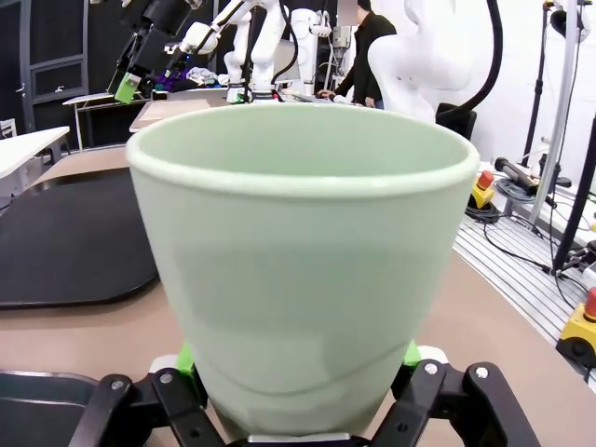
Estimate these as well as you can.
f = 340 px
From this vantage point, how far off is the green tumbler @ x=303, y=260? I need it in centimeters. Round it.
about 5 cm

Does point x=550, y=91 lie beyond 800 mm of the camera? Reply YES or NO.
YES

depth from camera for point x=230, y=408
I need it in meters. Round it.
about 0.09 m

